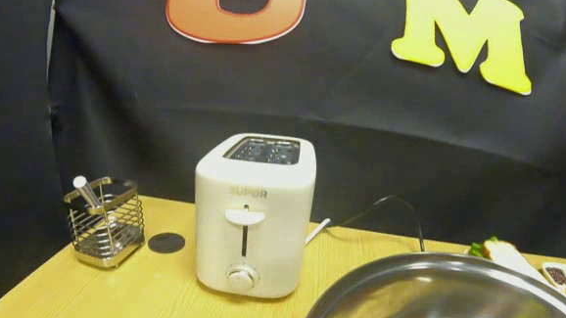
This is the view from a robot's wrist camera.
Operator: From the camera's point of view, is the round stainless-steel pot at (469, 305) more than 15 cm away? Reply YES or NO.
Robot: YES.
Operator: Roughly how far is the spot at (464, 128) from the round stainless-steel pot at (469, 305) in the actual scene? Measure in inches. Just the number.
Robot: 19.1
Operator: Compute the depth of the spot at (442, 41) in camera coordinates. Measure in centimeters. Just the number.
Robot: 56.1
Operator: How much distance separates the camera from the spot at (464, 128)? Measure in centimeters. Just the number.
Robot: 58.1
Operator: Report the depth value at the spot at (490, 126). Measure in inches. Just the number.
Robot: 22.5
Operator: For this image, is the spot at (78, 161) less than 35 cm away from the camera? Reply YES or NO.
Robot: NO.
